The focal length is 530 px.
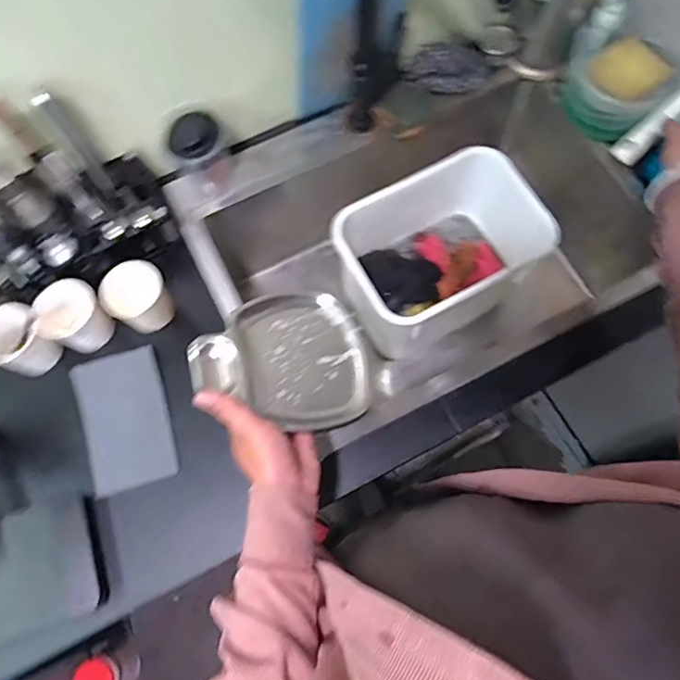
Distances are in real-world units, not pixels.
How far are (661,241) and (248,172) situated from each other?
0.550 meters

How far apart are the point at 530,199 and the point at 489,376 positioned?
267 millimetres

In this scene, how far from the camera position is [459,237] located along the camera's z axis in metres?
0.912

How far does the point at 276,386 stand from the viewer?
1.788 feet

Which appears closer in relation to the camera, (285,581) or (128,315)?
(285,581)

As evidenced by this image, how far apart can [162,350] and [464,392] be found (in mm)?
399

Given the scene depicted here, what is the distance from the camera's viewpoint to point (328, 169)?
3.016 feet

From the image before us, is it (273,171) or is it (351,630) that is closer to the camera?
(351,630)

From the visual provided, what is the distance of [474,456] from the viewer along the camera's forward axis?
53.81 inches

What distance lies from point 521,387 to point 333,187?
1.591 feet

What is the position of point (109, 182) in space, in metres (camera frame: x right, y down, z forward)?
(-0.296, -0.202, 0.687)

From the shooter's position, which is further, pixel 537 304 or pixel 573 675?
pixel 537 304

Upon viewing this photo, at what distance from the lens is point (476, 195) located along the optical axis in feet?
2.764

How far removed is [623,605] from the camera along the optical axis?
22.0 cm

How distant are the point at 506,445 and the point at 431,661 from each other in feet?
4.007

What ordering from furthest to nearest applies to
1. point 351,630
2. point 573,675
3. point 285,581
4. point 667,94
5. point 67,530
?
point 667,94 → point 67,530 → point 285,581 → point 351,630 → point 573,675

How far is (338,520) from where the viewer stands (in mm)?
1413

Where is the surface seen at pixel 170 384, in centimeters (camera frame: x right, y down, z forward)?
(-22.0, 5.9, 68.7)

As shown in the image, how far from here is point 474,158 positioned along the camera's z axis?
0.781m

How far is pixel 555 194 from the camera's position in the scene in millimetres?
862

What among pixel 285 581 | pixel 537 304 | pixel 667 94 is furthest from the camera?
pixel 537 304

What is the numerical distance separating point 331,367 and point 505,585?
322mm

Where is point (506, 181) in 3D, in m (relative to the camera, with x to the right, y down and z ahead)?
(0.239, -0.227, 0.765)
